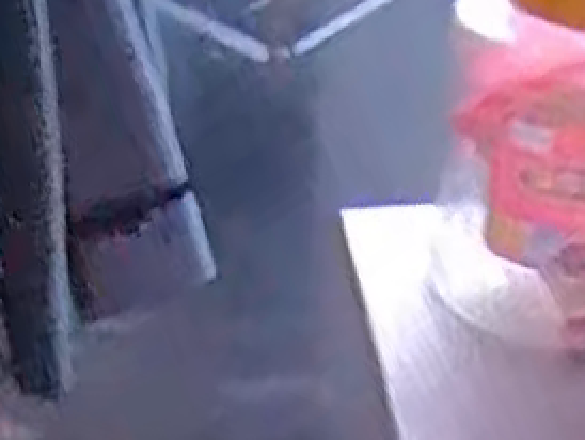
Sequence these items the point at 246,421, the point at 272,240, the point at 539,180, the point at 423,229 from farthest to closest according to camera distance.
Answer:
the point at 246,421
the point at 272,240
the point at 423,229
the point at 539,180

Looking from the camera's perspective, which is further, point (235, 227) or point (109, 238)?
point (235, 227)

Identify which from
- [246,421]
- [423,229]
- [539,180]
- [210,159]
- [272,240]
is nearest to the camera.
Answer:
[539,180]

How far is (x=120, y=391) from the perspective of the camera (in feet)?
4.29

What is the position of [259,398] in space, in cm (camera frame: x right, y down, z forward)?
(-3.3, 17.4, 134.4)

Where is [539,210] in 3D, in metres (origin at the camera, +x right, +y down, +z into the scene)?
(0.092, -0.004, 0.520)

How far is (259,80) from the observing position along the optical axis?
105.0 cm

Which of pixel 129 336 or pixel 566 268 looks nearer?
pixel 566 268

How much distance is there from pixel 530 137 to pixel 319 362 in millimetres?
815

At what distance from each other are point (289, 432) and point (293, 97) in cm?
41.4

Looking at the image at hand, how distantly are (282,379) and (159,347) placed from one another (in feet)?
0.46

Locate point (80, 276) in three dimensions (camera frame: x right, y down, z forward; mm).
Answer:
(-113, 30, 721)

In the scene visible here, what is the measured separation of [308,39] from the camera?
1.08 m

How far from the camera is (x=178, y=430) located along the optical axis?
134.7 cm

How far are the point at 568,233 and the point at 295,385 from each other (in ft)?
2.78

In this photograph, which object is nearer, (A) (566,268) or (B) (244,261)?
(A) (566,268)

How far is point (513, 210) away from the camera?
523 millimetres

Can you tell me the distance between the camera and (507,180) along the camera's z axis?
0.52 metres

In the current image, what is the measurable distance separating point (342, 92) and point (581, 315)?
598 mm

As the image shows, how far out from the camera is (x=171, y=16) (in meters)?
0.92

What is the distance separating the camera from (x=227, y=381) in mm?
1314

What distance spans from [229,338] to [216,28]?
1.309 ft

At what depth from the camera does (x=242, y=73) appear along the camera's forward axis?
103.1cm
